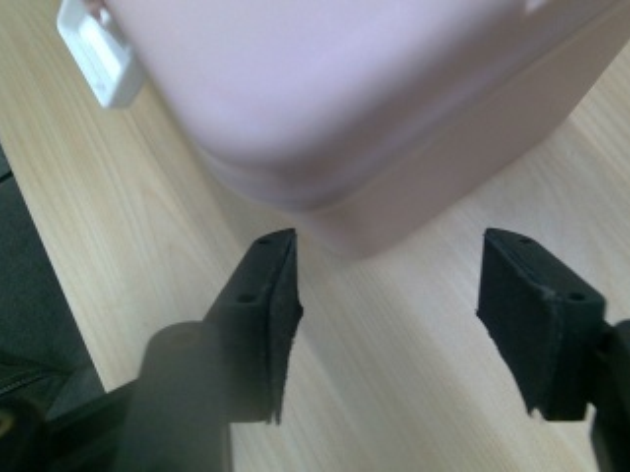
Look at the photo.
Determine whether the latch at 99,48 is located at a distance greater than 3.2 inches from the camera. Answer yes or no. Answer: Yes
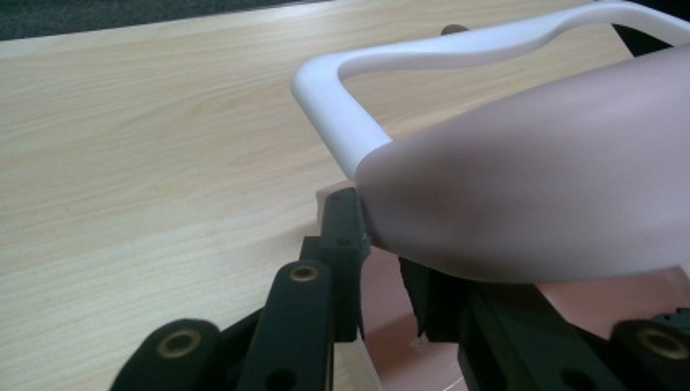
Determine whether the spot at 209,210 is located at a distance greater than 5 inches from the camera. Answer yes or no. Answer: Yes
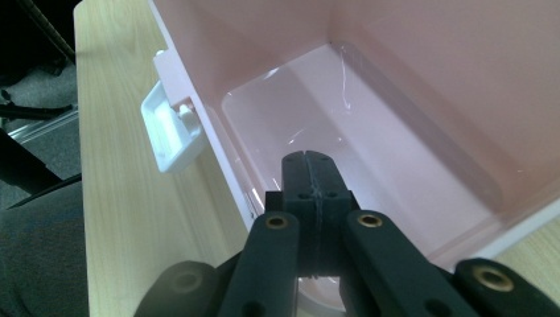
Determine whether the spot at 313,258 is located at a distance greater than 2 inches from the camera. Answer yes or no. Answer: Yes
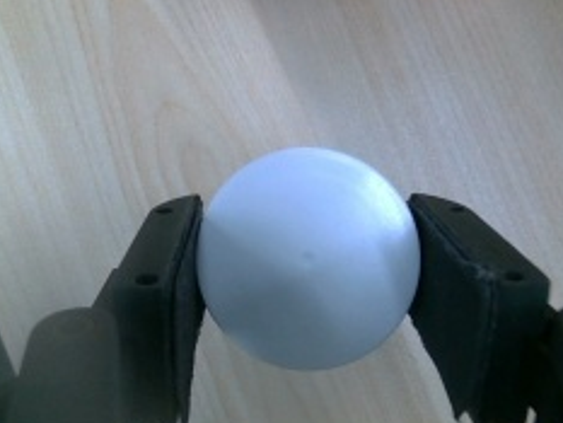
Determine whether the spot at 27,165 is located at a distance greater than 3.6 inches from the camera. Answer yes or no. Answer: Yes
